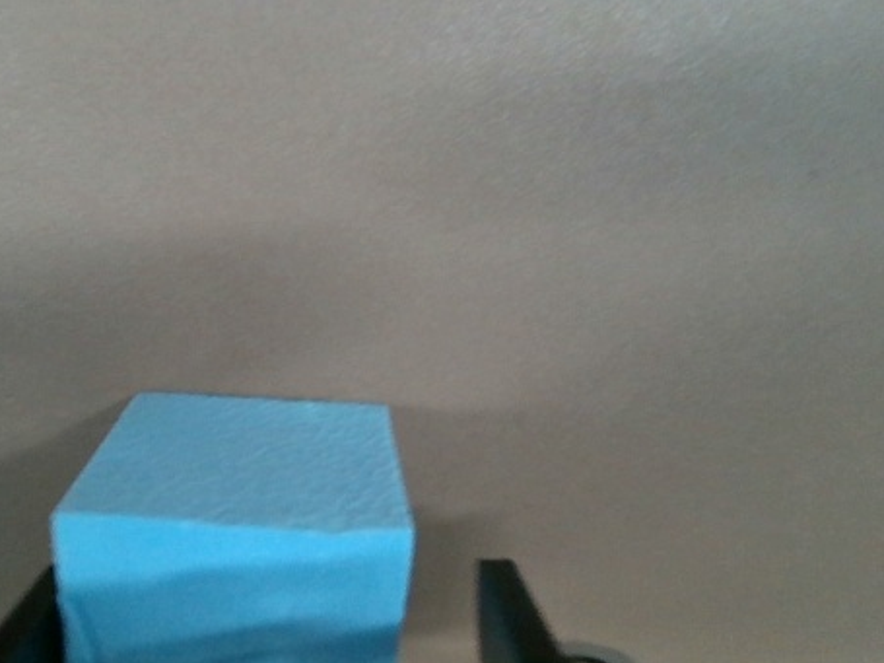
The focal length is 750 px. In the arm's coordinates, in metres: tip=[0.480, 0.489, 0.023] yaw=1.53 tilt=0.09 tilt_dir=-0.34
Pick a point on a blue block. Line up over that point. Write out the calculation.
Blue block: at (234, 590)
Spot straight below the gripper: (283, 584)
Error right in the picture ≈ -0.005 m
Error up in the picture ≈ 0.021 m
Picture right, in the arm's axes = (cos(yaw), sin(yaw)) = (cos(1.53), sin(1.53)) = (0.041, 0.999)
Picture up, in the arm's axes = (-sin(yaw), cos(yaw)) = (-0.999, 0.041)
Move = error right · picture right + error up · picture up = -0.005 · (0.041, 0.999) + 0.021 · (-0.999, 0.041) = (-0.021, -0.004) m
Goal = tip + move = (0.480, 0.489) + (-0.021, -0.004) = (0.459, 0.485) m
Distance to move = √((-0.021)² + (-0.004)²) = 0.021 m
Already lined up (within 0.02 m)? 0.021 ≥ 0.02, so no
